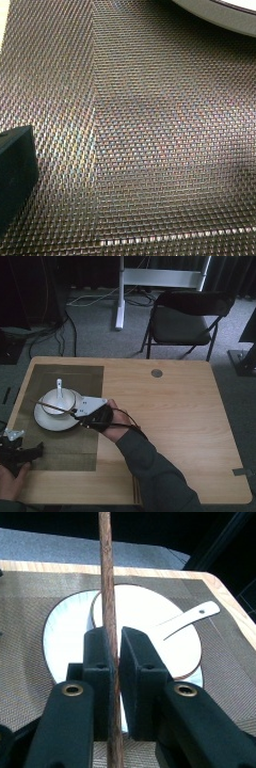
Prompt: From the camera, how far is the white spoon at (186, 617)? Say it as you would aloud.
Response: Two hundred eighty-one millimetres.

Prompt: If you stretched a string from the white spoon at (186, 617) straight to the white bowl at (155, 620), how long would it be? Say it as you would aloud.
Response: Thirty-one millimetres.

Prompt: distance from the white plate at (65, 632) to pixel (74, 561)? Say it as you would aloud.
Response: One thousand fifty millimetres.

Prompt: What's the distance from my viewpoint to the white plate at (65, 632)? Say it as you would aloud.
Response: Two hundred eighty-two millimetres.

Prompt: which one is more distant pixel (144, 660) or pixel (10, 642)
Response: Pixel (10, 642).

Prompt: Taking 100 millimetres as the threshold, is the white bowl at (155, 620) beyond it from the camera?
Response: Yes.

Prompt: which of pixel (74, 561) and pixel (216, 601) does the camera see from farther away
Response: Pixel (74, 561).

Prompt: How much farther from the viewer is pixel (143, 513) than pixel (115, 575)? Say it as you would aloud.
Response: Nine hundred forty-three millimetres.

